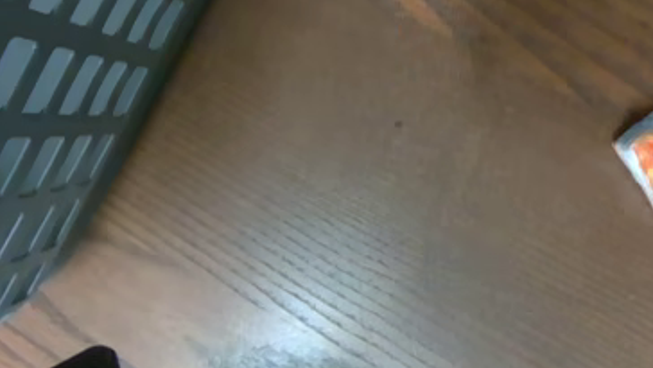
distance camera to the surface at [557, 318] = 30.0 centimetres.
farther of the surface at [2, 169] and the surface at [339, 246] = The surface at [339, 246].
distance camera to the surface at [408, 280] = 31.4 centimetres.
